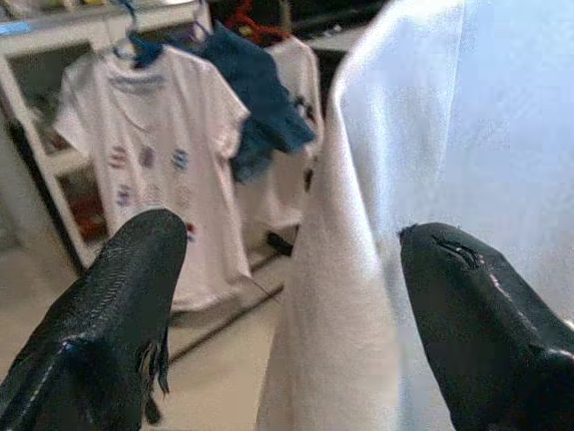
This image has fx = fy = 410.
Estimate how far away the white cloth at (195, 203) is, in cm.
96.7
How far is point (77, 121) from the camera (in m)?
0.937
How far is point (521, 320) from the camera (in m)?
0.065
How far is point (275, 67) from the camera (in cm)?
92.6
